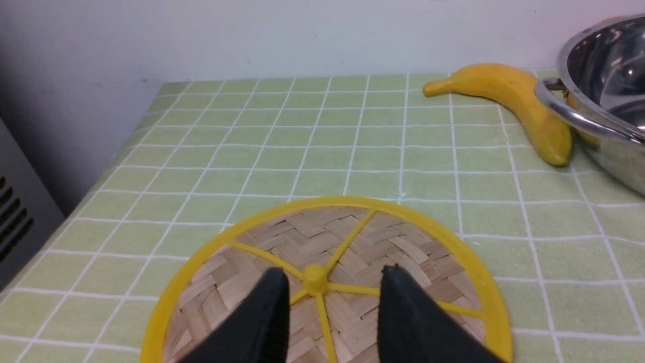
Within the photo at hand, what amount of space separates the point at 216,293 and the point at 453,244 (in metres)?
0.161

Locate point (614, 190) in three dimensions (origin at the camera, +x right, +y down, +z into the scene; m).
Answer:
(0.220, 0.002, 0.347)

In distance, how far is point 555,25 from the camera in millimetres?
480

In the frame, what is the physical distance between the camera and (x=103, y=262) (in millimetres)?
336

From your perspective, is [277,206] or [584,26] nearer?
[277,206]

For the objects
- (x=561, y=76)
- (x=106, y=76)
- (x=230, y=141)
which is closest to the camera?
(x=561, y=76)

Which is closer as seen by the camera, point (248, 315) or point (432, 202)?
point (248, 315)

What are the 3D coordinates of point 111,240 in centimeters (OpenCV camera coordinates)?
(-16.5, 4.1, 35.4)

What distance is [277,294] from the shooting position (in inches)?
3.86

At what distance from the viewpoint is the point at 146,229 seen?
36.0cm

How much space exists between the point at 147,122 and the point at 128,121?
13.8 centimetres

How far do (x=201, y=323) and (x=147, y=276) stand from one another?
71 millimetres

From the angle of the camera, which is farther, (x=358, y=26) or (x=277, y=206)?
(x=358, y=26)

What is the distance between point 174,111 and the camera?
0.514m

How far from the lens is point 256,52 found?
533mm

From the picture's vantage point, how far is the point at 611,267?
0.291 meters

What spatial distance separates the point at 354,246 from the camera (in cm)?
31.3

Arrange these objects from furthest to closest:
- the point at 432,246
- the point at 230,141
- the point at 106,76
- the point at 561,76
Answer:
the point at 106,76
the point at 230,141
the point at 561,76
the point at 432,246

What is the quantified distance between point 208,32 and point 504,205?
0.374m

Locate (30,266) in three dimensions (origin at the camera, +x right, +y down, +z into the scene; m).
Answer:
(-0.218, 0.059, 0.339)

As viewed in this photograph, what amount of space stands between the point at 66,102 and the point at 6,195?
0.456 ft

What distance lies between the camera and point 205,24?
0.516 metres

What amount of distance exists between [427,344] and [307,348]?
0.183m
